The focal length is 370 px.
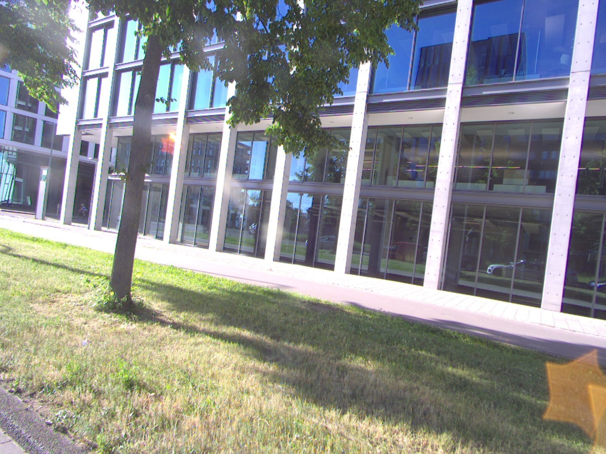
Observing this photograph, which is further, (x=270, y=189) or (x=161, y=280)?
(x=270, y=189)

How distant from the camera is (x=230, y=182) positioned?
781 inches

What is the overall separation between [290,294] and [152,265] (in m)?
5.65

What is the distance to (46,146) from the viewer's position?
44199 millimetres

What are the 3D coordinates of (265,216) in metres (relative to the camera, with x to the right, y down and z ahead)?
(-2.23, -0.57, 22.47)

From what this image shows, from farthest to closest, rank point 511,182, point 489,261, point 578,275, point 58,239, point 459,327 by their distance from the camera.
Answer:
point 511,182 → point 58,239 → point 489,261 → point 578,275 → point 459,327

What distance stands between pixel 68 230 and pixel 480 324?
2389 cm

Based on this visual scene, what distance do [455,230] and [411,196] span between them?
264cm

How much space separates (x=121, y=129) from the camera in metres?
25.4

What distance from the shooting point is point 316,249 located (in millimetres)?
18436

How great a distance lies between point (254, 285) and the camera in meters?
9.97

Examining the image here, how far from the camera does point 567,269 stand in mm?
11113

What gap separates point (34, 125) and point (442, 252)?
4753cm

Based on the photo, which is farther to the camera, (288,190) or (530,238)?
(288,190)

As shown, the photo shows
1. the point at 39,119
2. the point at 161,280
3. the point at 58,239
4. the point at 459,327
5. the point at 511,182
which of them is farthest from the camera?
the point at 39,119

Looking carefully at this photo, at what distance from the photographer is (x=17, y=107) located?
42220 mm

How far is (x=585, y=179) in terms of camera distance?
904 inches

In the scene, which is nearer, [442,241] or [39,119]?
[442,241]

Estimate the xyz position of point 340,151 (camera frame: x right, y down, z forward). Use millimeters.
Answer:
(617, -1181, 6070)

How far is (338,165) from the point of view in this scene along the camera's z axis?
3067 centimetres

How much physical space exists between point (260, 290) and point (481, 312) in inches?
236

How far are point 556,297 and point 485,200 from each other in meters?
4.37

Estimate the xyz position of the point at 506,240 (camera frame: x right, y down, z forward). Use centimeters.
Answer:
(774, 51, 1395)
